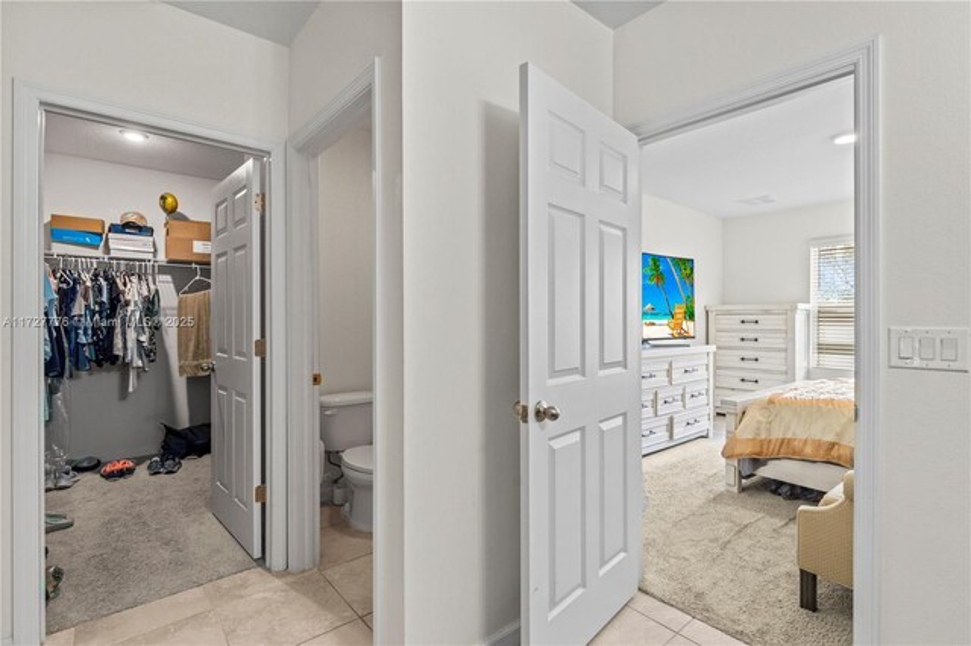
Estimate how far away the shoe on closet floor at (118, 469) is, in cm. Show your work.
Edges: (99, 472), (136, 465)
Physical size ≈ 28.8 cm
Apparent size = √((136 − 99)² + (472 − 465)²) = 38 px
Focal length ≈ 490 px
Depth = focal length × physical size ÷ apparent size = 490 × 28.8 ÷ 38 = 371.4 cm
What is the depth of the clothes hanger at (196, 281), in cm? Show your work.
Edges: (181, 288), (211, 288)
Physical size ≈ 27.5 cm
Apparent size = 211 − 181 = 30 px
Depth = focal length × physical size ÷ apparent size = 490 × 27.5 ÷ 30 = 449.2 cm
